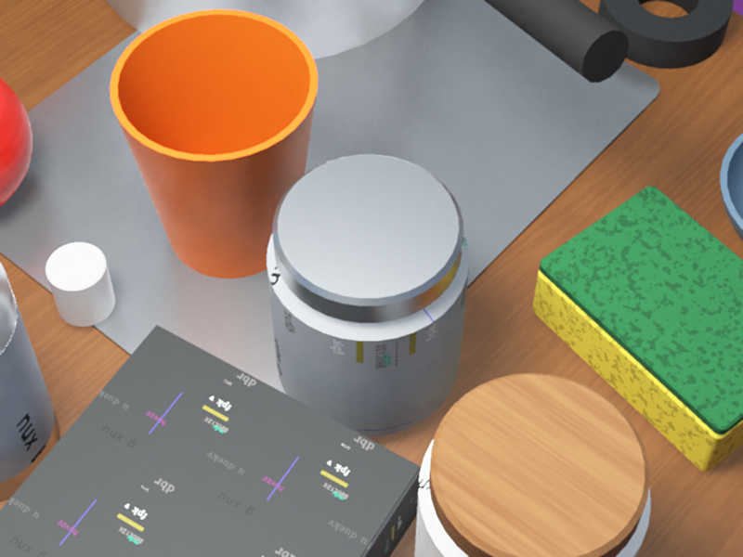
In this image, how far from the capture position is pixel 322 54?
2.323 feet

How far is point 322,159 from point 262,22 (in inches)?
3.84

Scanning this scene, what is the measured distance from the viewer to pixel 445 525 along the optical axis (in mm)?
467

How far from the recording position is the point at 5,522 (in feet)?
1.710

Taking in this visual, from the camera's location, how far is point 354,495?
1.732 feet

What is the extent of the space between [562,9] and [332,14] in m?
0.184

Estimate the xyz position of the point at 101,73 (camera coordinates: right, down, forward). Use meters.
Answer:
(-0.134, -0.102, 0.703)

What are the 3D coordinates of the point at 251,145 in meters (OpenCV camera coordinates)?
(-0.055, -0.060, 0.643)

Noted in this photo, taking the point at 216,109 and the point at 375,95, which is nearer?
the point at 216,109

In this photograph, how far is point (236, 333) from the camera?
613 mm

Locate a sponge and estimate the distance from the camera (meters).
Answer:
(656, 319), 0.576 meters

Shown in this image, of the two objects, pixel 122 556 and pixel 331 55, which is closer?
pixel 122 556

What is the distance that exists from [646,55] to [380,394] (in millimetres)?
257

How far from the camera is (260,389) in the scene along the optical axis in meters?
0.555

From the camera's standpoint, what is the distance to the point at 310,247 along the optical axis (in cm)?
51.9

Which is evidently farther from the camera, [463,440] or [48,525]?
[48,525]

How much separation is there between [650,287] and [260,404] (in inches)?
6.63

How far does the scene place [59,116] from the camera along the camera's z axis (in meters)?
0.686
